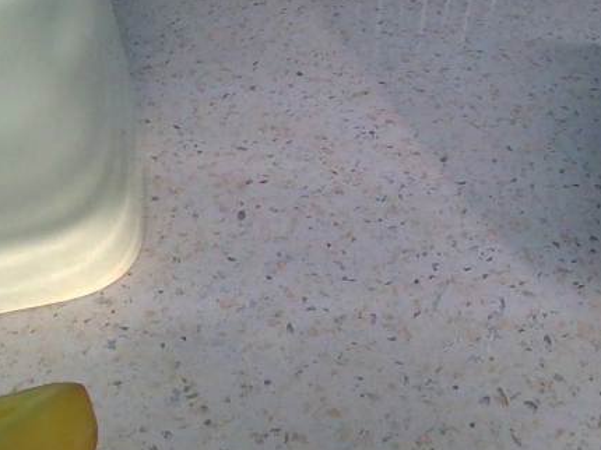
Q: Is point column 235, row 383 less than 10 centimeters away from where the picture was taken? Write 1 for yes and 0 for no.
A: 0
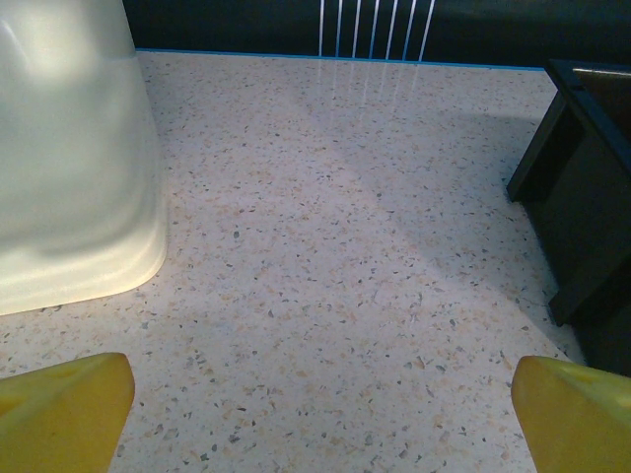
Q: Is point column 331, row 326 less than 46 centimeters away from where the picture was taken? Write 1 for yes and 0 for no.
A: 1
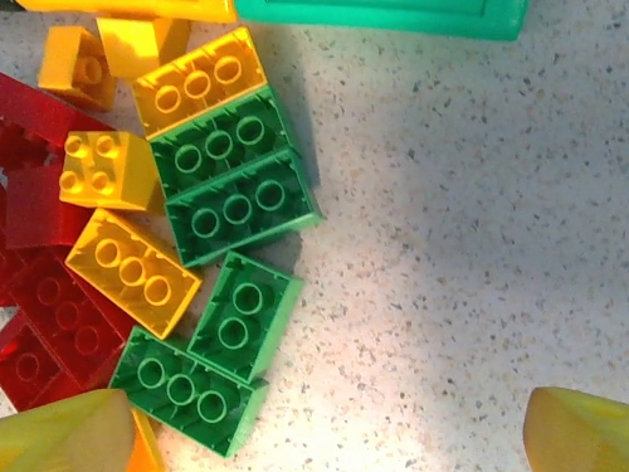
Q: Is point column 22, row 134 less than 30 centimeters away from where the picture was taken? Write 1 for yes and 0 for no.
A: 1
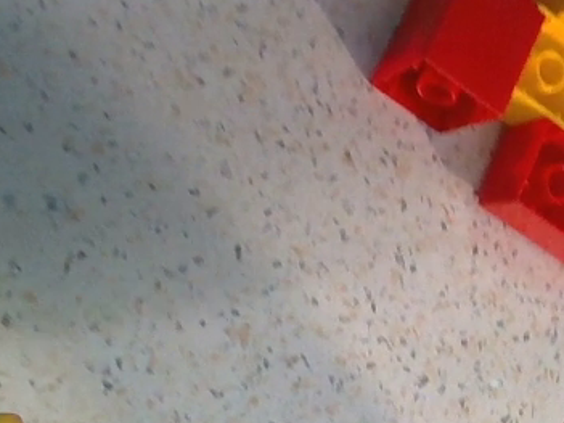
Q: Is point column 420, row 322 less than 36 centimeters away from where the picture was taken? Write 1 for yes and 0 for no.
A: 1
